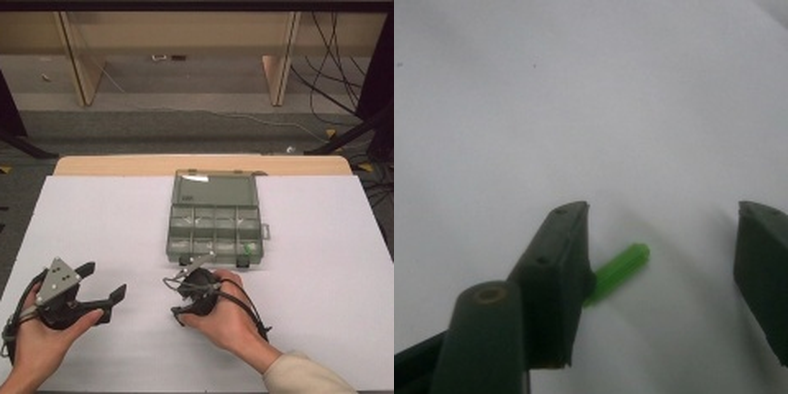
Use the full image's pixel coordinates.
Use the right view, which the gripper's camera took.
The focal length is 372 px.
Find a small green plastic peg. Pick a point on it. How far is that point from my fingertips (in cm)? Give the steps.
Where the fingertips would meet: at (659, 233), depth ≈ 11.2 cm
Small green plastic peg: at (621, 265), depth ≈ 10.9 cm
Forward = object depth − fingertip depth = 10.9 − 11.2 = -0.3 cm
Right of the fingertips ≈ -1.2 cm
Down from the fingertips ≈ 0.9 cm
Distance = √(forward² + right² + down²) = √((-0.3)² + (-1.2)² + 0.9²) = 1.5 cm
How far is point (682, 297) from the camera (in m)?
0.109
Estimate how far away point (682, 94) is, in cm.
12.5
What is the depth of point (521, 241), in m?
0.117
